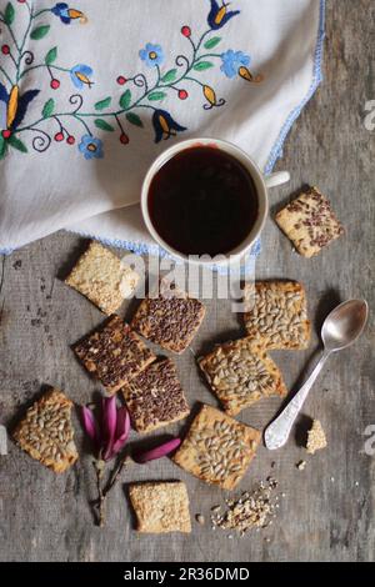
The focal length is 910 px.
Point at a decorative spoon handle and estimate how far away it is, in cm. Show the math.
Location: (291, 411)
Endpoints: (269, 448), (329, 351)
Apparent size = sqrt((329 - 269)^2 + (448 - 351)^2) = 114 px
True size ≈ 8.9 cm
Depth = focal length * true size / apparent size = 910 * 8.9 / 114 = 71.0 cm
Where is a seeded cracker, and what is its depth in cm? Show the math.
Location: (218, 448)
Endpoints: (179, 448), (256, 447)
Apparent size = sqrt((256 - 179)^2 + (448 - 447)^2) = 77 px
True size ≈ 6.0 cm
Depth = focal length * true size / apparent size = 910 * 6.0 / 77 = 70.9 cm
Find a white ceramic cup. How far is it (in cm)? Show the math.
Location: (251, 170)
Endpoints: (141, 197), (289, 179)
Apparent size = sqrt((289 - 141)^2 + (197 - 179)^2) = 149 px
True size ≈ 10.6 cm
Depth = focal length * true size / apparent size = 910 * 10.6 / 149 = 64.7 cm
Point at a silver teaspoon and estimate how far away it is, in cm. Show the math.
Location: (333, 342)
Endpoints: (268, 447), (360, 300)
Apparent size = sqrt((360 - 268)^2 + (447 - 300)^2) = 173 px
True size ≈ 13.6 cm
Depth = focal length * true size / apparent size = 910 * 13.6 / 173 = 71.5 cm
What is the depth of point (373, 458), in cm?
71.5
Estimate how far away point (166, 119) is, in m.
0.684
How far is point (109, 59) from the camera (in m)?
0.686
